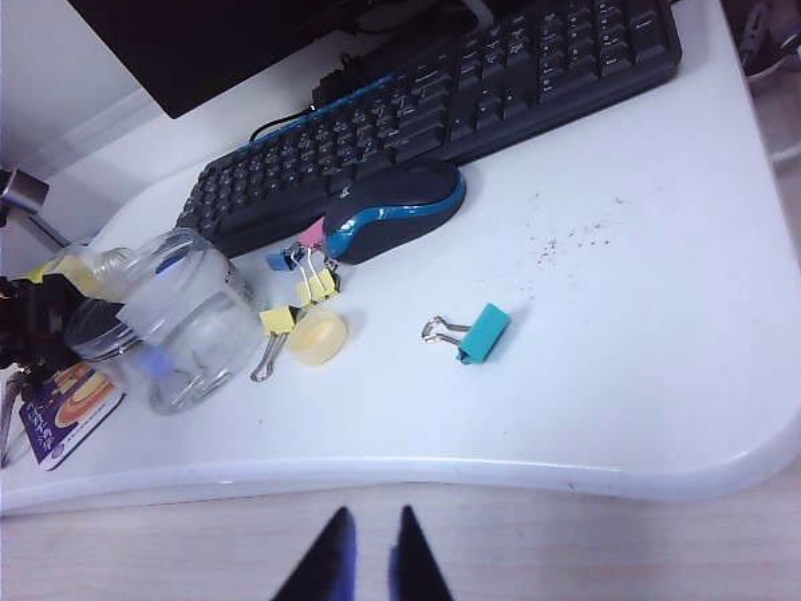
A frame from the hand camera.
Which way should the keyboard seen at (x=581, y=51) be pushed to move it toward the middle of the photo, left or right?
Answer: left
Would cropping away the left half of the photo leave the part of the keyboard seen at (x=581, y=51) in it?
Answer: yes
